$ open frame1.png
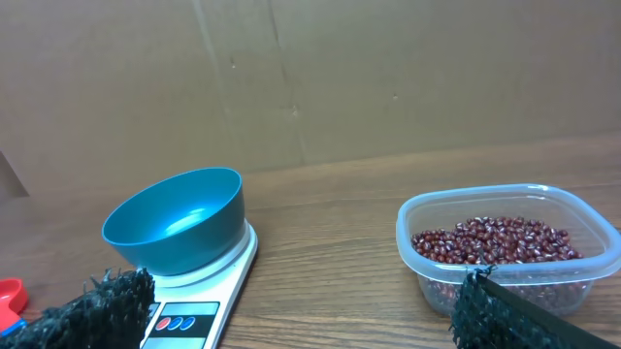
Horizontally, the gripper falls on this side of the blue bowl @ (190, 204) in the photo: right
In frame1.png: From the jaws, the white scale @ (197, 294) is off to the left as seen in the photo.
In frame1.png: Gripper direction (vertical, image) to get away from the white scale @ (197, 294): up.
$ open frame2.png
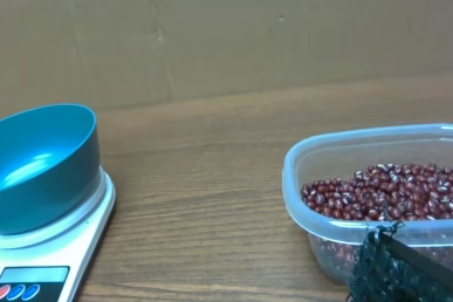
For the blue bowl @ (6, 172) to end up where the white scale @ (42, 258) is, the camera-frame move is 7.7 cm right, 6.1 cm down and 9.9 cm back.
